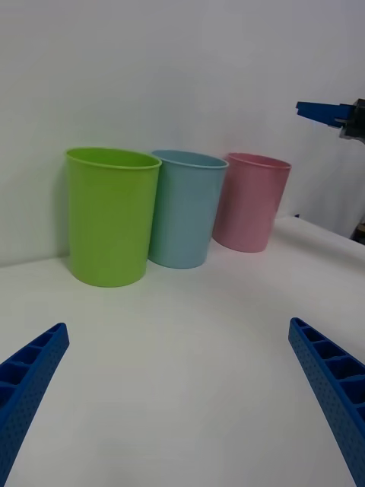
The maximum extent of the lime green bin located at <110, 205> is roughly 252 mm.
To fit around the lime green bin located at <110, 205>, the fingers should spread 138 mm.
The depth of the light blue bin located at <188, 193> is 535 mm.
